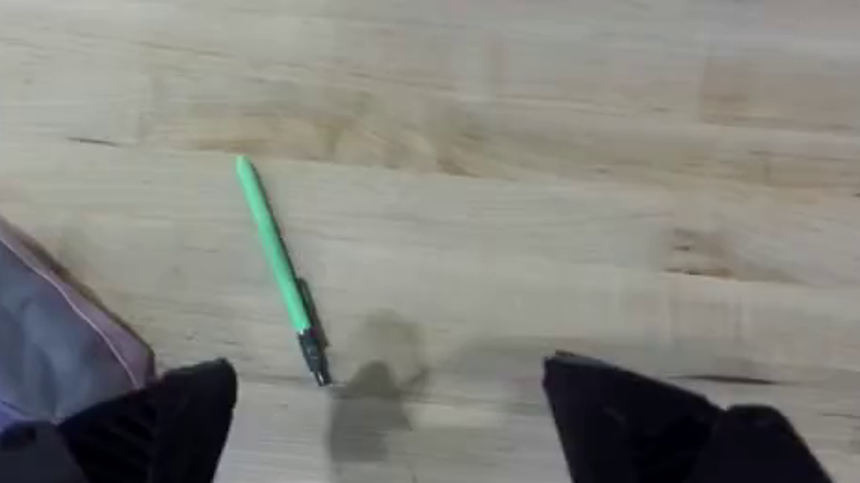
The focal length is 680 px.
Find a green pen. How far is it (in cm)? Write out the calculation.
Location: (292, 287)
Opposite edges: (243, 157), (328, 383)
Span in the image = √((328 − 243)² + (383 − 157)²) = 241 px
Physical span ≈ 14.5 cm
Depth = focal length × physical span ÷ span in the image = 680 × 14.5 ÷ 241 = 40.9 cm
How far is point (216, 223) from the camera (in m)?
0.41
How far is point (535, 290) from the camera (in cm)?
39.7
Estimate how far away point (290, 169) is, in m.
0.41
